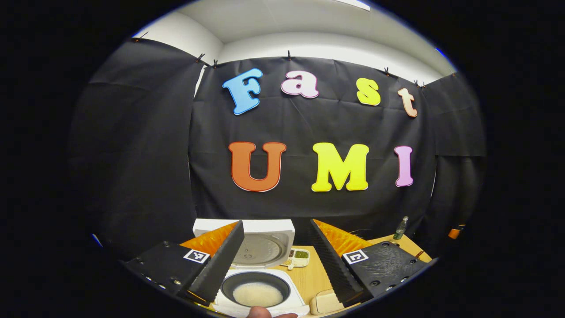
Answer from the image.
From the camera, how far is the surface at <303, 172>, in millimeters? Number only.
720

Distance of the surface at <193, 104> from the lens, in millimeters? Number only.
678

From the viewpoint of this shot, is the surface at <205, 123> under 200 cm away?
yes

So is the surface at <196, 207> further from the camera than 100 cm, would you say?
no

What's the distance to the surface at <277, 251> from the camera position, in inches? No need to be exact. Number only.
11

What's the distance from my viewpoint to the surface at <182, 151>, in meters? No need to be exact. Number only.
0.62

